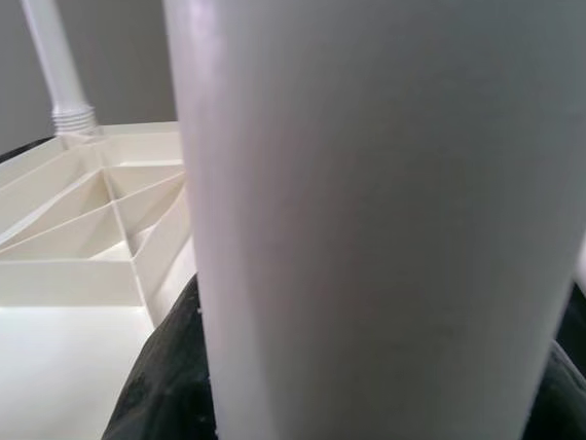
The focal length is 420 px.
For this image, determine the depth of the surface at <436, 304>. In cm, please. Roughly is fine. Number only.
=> 5
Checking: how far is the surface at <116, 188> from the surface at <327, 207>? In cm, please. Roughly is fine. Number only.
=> 36
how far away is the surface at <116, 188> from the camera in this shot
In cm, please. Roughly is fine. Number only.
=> 37
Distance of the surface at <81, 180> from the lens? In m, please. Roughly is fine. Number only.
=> 0.40
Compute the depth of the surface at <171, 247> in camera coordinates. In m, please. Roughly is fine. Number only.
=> 0.28
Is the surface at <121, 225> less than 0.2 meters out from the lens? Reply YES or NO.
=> NO.
